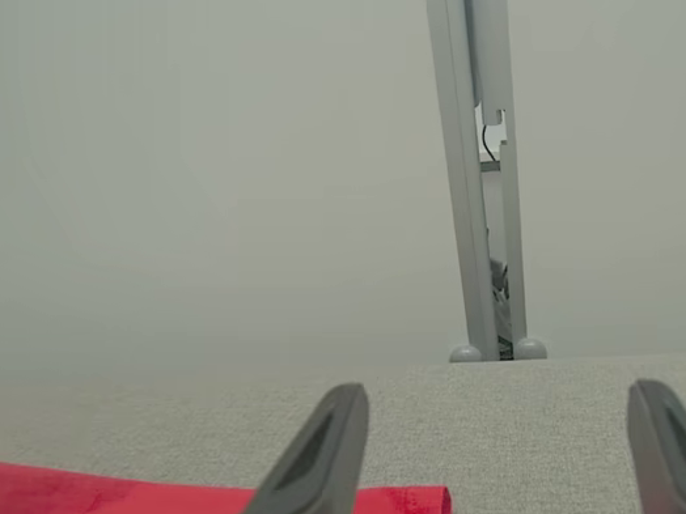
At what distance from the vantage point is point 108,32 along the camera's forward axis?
0.73 metres

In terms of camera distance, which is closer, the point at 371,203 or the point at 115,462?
the point at 115,462

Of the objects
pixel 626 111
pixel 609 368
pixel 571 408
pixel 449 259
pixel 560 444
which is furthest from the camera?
pixel 449 259

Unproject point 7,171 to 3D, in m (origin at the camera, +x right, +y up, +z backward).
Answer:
(-0.356, 0.087, -0.808)

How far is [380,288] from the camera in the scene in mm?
749

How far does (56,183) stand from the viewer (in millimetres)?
800

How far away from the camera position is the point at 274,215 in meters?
0.75

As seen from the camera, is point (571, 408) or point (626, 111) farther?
point (626, 111)

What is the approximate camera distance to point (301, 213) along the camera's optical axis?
74.3cm

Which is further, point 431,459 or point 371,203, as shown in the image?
point 371,203

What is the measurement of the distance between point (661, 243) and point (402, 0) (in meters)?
0.36

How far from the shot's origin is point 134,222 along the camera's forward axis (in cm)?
79.3

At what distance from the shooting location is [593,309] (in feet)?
2.30

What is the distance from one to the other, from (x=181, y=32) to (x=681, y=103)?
49.8 cm

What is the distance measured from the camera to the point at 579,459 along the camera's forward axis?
299 millimetres

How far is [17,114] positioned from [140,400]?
0.44 m

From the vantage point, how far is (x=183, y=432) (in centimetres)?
40.6

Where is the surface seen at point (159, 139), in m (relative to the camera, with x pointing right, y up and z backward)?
(-0.186, 0.119, -0.756)

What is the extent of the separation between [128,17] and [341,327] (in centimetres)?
37.4

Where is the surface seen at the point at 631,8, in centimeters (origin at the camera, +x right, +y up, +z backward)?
(27.0, 23.7, -60.1)

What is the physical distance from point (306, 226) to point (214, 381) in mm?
293

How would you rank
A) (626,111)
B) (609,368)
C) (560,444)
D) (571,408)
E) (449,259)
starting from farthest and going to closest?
(449,259) → (626,111) → (609,368) → (571,408) → (560,444)
